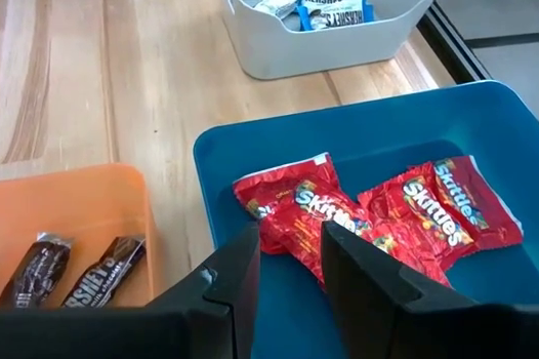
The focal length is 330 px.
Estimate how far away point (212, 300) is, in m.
0.058
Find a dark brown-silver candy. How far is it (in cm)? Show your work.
Position in the image: (40, 270)
Opposite edges: (19, 263), (54, 285)
Size in the image = √((54 - 19)² + (285 - 263)²) = 41 px
Actual size ≈ 2.7 cm
Distance = focal length · actual size / size in the image = 330 · 2.7 / 41 = 21.7 cm
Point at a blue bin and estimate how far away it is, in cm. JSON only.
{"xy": [384, 134], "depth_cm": 28.2}
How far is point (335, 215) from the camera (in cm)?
24.5
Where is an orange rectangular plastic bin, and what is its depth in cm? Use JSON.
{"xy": [86, 204], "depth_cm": 22.6}
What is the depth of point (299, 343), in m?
0.222
